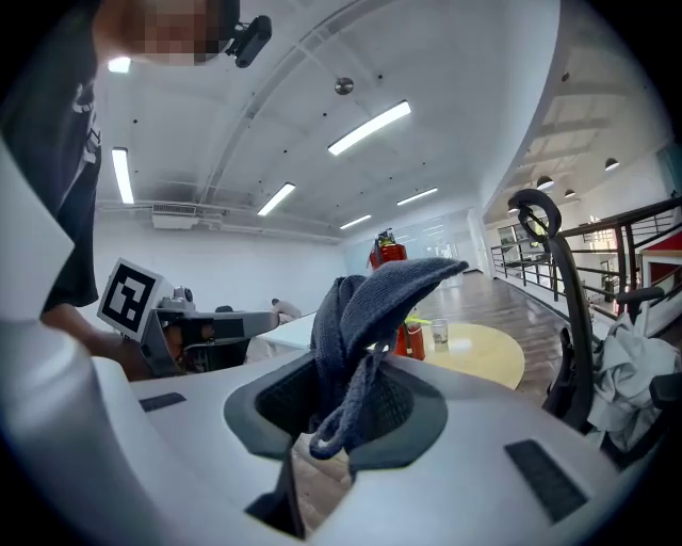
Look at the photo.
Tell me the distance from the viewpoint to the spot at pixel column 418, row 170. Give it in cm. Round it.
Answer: 425
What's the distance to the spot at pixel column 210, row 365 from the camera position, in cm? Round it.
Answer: 15
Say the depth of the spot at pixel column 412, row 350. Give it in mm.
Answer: 471
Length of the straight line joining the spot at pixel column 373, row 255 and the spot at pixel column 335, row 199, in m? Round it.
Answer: 5.27
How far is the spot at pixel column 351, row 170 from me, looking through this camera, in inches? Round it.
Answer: 152
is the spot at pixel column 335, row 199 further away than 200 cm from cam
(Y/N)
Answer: Y.
